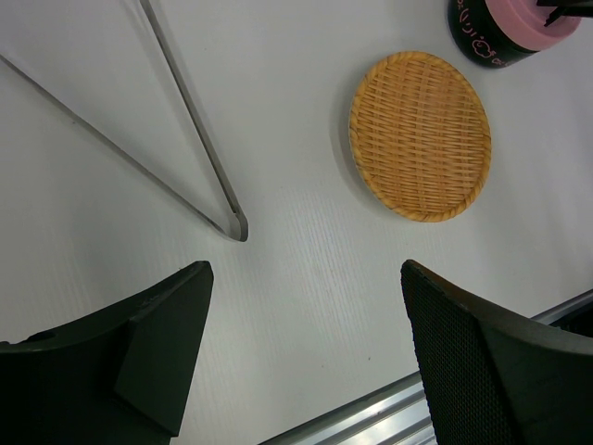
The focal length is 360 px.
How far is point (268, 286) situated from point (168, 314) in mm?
222

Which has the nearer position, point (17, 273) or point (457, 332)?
point (457, 332)

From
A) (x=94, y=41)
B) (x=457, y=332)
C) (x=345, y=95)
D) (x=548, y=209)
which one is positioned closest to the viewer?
(x=457, y=332)

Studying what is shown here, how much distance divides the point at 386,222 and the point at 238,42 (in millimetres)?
224

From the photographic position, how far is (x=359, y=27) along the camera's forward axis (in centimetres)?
37.5

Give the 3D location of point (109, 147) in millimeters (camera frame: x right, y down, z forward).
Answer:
(-153, -60, 287)

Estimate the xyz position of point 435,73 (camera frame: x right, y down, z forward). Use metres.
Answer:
(0.145, -0.161, 0.387)

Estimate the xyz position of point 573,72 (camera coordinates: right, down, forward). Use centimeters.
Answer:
(37.4, -20.7, 49.3)

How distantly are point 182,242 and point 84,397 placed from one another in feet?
0.797

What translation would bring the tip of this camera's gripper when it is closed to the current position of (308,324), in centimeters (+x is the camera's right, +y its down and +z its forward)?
(0.5, 7.5, 18.9)

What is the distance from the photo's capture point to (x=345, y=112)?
0.364 meters

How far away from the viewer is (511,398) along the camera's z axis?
69 mm

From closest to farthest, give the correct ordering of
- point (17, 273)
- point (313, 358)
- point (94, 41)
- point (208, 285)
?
point (208, 285) < point (17, 273) < point (94, 41) < point (313, 358)

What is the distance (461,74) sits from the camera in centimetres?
39.7

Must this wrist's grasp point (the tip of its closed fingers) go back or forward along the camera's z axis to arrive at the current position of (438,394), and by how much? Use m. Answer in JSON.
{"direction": "back", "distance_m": 0.040}

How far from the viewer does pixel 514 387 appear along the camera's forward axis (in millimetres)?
68

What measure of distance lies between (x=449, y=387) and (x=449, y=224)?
0.332 metres

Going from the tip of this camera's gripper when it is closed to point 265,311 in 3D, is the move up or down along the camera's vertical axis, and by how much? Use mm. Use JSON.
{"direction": "down", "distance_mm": 60}

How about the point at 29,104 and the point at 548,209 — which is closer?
the point at 29,104

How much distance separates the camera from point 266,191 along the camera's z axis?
0.331 metres

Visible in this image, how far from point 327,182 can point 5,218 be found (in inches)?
10.27

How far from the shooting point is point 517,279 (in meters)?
0.437

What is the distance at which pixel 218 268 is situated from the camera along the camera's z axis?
1.024 feet

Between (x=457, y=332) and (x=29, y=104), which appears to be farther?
(x=29, y=104)

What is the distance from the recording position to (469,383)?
0.287 feet

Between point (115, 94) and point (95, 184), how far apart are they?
0.075m

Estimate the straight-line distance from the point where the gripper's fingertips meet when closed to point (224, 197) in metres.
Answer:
0.186
